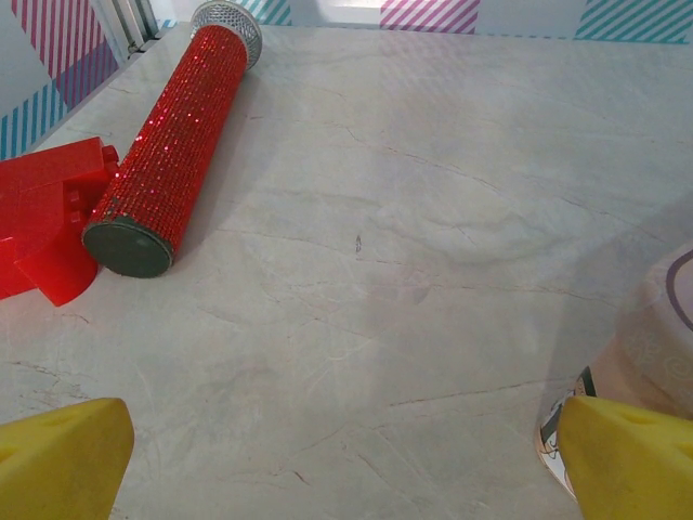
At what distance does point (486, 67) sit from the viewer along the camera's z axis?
0.33 metres

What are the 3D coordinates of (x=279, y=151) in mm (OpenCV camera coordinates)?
(-37, -68, 262)

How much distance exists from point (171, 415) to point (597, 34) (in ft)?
1.43

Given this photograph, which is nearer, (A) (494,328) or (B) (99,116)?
(A) (494,328)

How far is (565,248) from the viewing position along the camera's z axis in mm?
204

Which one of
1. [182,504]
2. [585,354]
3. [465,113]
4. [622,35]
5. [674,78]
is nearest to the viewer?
[182,504]

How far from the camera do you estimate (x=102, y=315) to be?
18.7 centimetres

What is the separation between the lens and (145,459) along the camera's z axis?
147 millimetres

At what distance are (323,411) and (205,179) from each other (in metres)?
0.15

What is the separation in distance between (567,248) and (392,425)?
4.86 inches

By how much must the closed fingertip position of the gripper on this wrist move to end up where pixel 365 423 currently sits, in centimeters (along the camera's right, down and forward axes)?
(0.8, 2.3, 6.0)

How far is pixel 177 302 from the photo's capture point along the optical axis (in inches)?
7.49

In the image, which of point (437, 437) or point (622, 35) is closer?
point (437, 437)

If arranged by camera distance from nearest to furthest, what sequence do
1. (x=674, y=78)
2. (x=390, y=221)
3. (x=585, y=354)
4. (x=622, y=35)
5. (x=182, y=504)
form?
(x=182, y=504), (x=585, y=354), (x=390, y=221), (x=674, y=78), (x=622, y=35)

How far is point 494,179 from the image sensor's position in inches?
9.41

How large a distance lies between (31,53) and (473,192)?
36.9cm

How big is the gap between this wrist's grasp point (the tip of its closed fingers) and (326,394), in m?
0.07

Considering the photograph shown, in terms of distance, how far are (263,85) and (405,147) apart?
129 millimetres

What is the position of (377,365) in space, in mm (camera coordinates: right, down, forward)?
(15, 41, 168)

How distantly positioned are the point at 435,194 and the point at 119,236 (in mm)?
157

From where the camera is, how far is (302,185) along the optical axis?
240 mm

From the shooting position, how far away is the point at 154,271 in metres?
0.20

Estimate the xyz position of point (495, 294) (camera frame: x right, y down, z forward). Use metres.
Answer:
(0.069, 0.014, 0.188)

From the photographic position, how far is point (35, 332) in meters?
0.18

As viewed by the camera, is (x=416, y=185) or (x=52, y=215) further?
(x=416, y=185)

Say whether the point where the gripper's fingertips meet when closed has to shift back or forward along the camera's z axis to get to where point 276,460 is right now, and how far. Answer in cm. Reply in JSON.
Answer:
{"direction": "forward", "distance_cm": 5.3}

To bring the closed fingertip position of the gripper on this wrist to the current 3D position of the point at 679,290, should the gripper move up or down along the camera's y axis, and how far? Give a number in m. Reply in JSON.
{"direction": "up", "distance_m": 0.029}
